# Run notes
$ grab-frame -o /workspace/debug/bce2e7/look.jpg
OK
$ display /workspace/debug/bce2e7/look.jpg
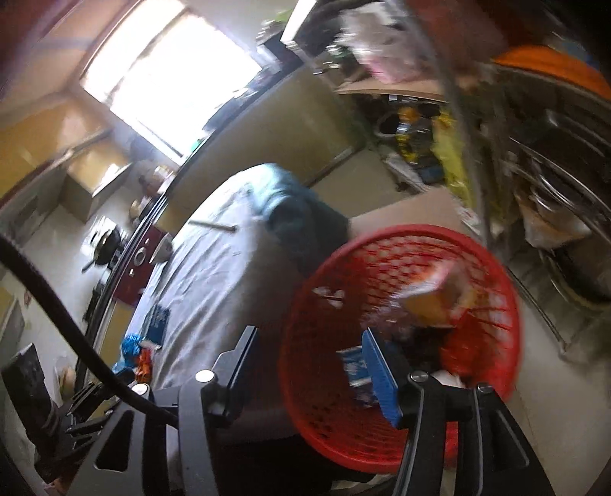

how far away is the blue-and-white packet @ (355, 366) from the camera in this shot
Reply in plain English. Roughly 25.0 cm.
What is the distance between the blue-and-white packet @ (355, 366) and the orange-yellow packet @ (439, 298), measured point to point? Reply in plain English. It comes to 12.3 cm.
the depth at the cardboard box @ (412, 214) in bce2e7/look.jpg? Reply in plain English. The depth is 38.7 cm.
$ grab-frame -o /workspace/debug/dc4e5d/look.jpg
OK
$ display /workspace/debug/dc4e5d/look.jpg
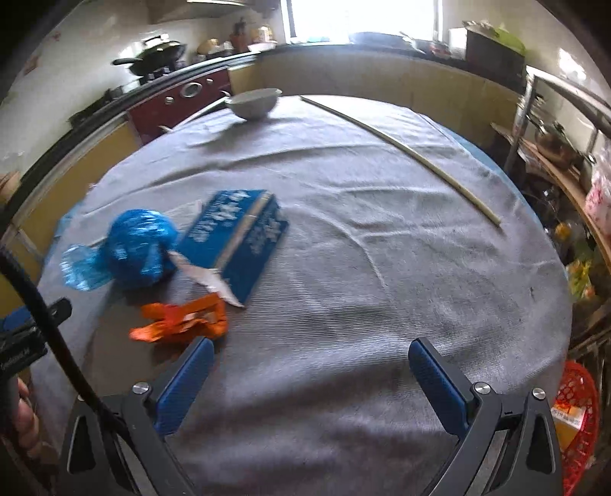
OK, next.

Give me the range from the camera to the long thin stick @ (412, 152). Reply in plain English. Maybe 28.1 cm.
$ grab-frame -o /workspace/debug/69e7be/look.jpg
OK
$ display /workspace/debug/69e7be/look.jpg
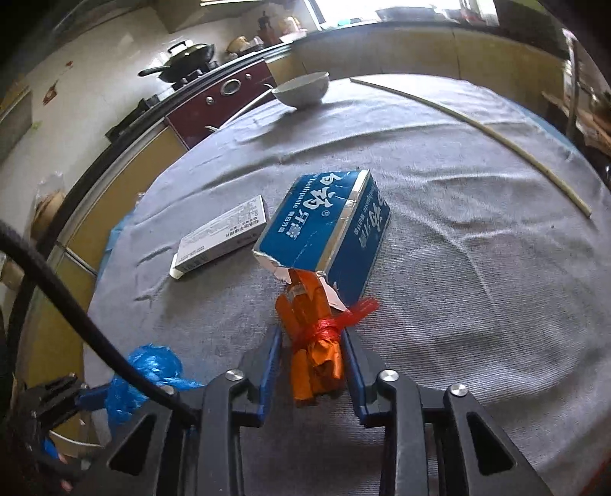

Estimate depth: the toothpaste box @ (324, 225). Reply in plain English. Somewhere near 13.4 cm.
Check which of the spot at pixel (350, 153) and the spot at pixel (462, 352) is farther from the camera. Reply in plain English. Probably the spot at pixel (350, 153).
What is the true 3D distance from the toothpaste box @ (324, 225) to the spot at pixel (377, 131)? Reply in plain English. ~20.1 cm
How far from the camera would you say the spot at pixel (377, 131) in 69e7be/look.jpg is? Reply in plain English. 24.8 cm.
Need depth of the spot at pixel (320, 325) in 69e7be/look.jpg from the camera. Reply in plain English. Roughly 11.3 cm from the viewpoint.
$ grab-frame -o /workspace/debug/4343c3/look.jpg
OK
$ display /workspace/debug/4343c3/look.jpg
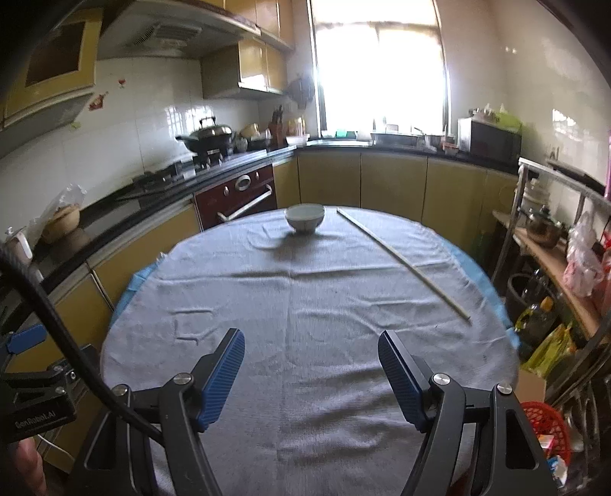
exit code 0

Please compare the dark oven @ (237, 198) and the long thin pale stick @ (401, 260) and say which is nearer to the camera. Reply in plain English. Looks like the long thin pale stick.
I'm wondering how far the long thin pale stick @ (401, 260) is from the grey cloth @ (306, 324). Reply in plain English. That's roughly 27.9 cm.
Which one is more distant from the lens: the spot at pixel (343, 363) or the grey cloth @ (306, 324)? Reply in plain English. That's the grey cloth @ (306, 324).
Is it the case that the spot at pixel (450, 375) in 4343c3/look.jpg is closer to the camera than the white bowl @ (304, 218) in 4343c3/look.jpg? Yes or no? yes
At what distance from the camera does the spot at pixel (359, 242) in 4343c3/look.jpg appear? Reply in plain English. It's 59.9 cm away.
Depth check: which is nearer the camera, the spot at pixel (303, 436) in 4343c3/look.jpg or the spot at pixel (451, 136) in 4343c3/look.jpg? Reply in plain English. I'd say the spot at pixel (303, 436) in 4343c3/look.jpg.
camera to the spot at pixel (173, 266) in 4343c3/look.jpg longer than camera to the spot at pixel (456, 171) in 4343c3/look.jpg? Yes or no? no
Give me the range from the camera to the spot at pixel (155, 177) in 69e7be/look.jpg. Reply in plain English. It's 48.2 cm away.
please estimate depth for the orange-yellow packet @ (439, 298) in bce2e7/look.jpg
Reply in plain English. 19.2 cm from the camera.
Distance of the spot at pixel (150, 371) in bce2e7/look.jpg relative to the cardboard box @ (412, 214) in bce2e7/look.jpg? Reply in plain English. I get 58.6 cm.
